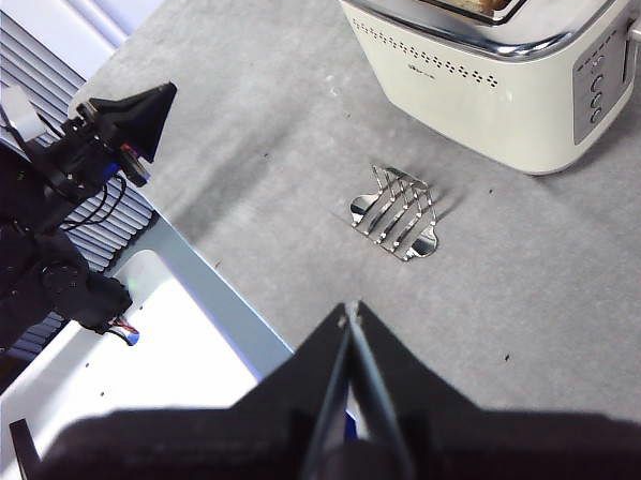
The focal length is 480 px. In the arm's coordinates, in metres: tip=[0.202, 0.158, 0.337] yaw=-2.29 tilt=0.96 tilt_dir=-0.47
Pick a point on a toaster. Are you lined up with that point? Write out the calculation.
Toaster: at (522, 83)
Where the gripper would land if lowered straight down: (482, 462)
Error right in the picture ≈ 0.074 m
Error up in the picture ≈ 0.231 m
Picture right, in the arm's axes = (cos(yaw), sin(yaw)) = (cos(-2.29), sin(-2.29)) = (-0.659, -0.752)
Picture up, in the arm's axes = (-sin(yaw), cos(yaw)) = (0.752, -0.659)
Move = error right * picture right + error up * picture up = 0.074 * (-0.659, -0.752) + 0.231 * (0.752, -0.659) = (0.125, -0.208) m
Goal = tip + move = (0.202, 0.158) + (0.125, -0.208) = (0.327, -0.050) m
Length of the move = sqrt(0.125^2 + (-0.208)^2) = 0.243 m
Lined up (within 0.02 m)? 0.243 >= 0.02, so no
